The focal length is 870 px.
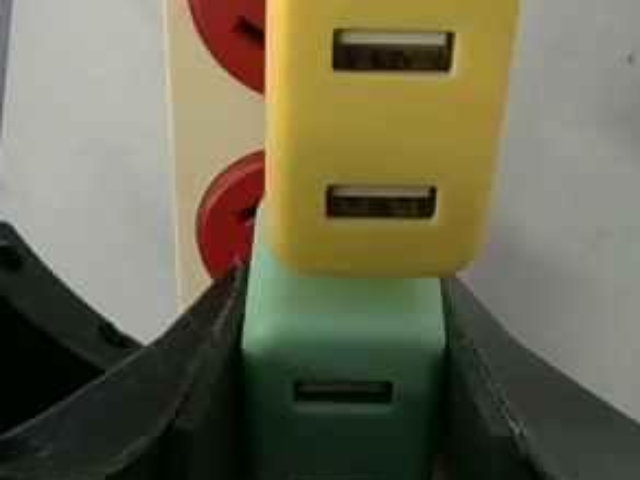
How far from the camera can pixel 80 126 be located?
462mm

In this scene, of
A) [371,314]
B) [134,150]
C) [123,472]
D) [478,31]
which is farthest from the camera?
[134,150]

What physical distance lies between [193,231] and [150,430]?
0.07m

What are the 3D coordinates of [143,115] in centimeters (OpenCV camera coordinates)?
(-8.3, -5.9, 40.8)

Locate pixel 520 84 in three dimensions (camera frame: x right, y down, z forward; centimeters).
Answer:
(5.7, -4.4, 24.2)

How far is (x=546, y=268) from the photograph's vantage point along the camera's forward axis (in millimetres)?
246

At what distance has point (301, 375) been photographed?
0.11 meters

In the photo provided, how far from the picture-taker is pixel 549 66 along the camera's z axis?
0.766ft

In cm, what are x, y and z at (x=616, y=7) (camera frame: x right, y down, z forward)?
(7.6, -6.0, 21.5)

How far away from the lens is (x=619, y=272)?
0.749ft

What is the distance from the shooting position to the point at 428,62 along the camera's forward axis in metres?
0.09

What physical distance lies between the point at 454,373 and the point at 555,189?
0.14 metres

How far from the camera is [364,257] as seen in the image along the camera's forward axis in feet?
0.34

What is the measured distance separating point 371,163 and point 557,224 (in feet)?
0.51

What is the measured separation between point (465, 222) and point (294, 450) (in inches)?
1.53

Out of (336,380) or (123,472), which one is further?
(336,380)

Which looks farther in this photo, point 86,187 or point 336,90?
point 86,187

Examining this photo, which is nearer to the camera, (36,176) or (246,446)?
(246,446)

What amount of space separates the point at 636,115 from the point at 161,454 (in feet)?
0.57

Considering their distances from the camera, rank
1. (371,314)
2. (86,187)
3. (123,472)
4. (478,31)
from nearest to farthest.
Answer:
1. (123,472)
2. (478,31)
3. (371,314)
4. (86,187)

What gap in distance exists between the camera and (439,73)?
91 mm

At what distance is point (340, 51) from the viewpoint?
90 mm
